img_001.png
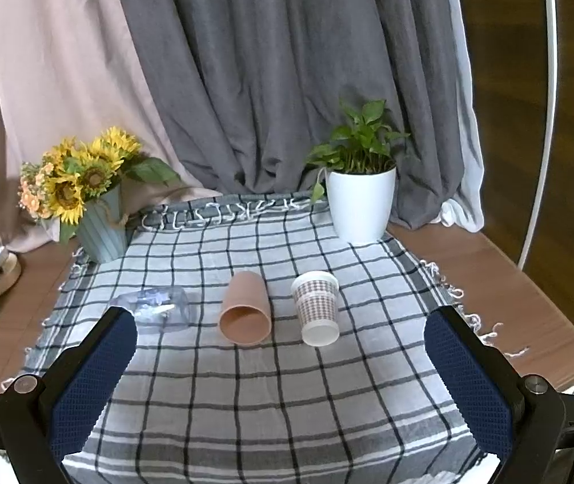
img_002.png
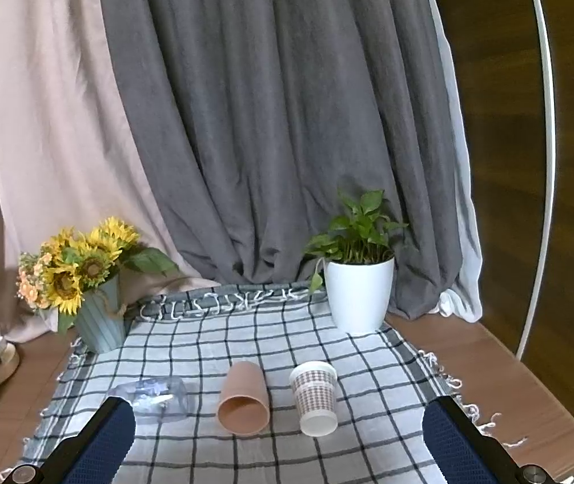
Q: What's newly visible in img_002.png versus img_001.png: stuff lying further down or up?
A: up
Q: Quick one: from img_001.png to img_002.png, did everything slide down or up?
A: down
